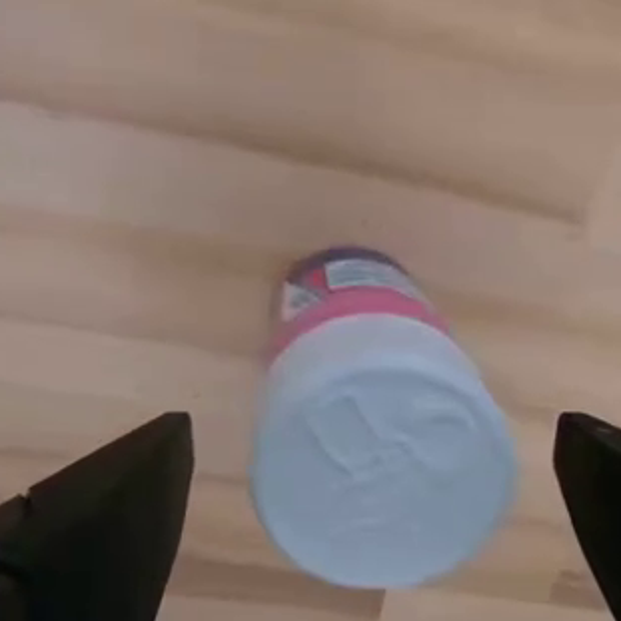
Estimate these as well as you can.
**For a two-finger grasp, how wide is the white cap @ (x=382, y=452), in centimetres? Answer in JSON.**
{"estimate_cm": 3.9}

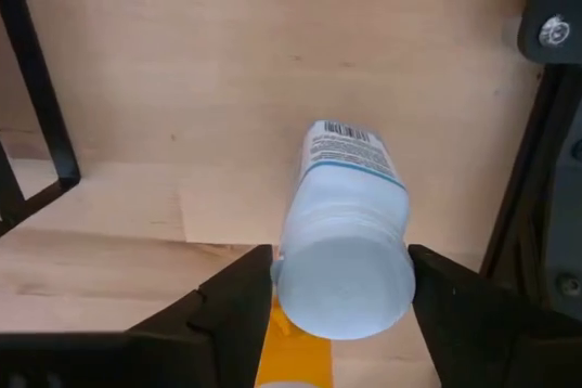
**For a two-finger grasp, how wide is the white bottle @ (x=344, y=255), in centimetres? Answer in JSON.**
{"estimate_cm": 3.8}

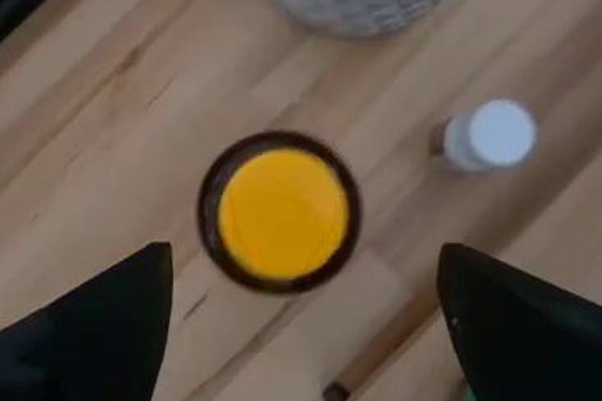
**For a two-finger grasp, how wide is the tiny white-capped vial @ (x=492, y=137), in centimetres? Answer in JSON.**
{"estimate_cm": 3.3}

